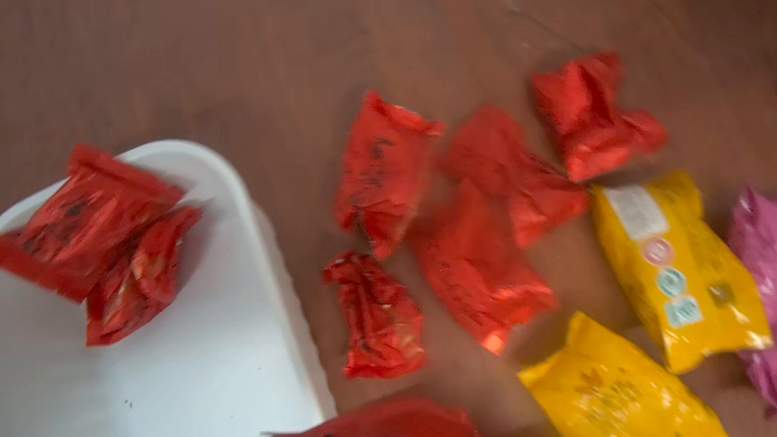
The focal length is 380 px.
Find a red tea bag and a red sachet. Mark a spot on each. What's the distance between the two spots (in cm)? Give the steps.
Red tea bag: at (381, 312), depth ≈ 23.0 cm
Red sachet: at (389, 150), depth ≈ 23.1 cm
Gap across the image ≈ 9.3 cm
Depth gap = 23.1 - 23.0 = 0.1 cm
Distance = √(gap across the image² + depth gap²) = √(9.3² + 0.1²) = 9.3 cm
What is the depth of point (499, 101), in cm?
26.8
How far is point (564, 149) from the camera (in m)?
0.238
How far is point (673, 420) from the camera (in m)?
0.206
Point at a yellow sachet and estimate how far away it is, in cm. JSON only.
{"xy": [624, 410], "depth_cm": 20.5}
